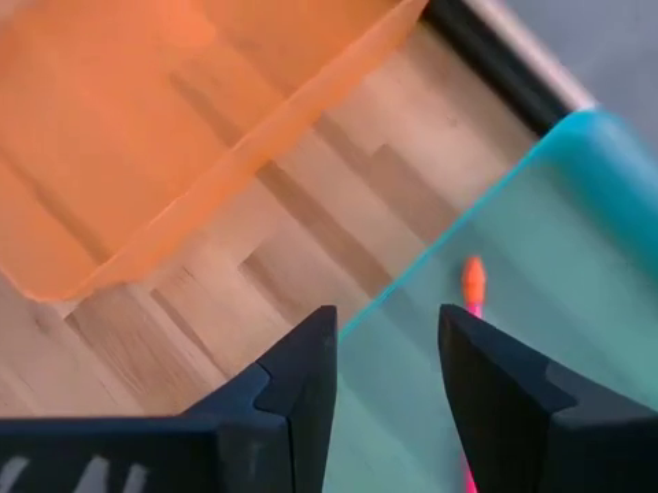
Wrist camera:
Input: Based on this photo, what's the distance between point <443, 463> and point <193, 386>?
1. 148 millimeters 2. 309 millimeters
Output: 1
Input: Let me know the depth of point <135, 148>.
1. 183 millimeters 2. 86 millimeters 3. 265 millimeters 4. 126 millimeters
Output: 3
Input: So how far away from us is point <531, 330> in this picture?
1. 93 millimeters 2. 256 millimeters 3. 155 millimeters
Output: 2
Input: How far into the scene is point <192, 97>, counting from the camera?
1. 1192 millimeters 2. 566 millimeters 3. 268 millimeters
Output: 3
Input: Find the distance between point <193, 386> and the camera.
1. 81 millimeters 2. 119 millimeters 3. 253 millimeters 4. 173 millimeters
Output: 3
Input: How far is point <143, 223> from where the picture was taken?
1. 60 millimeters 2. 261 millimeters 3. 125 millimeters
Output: 2
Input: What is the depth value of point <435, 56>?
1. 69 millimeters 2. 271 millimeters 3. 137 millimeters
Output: 2
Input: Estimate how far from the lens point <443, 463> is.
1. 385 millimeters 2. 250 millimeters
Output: 2
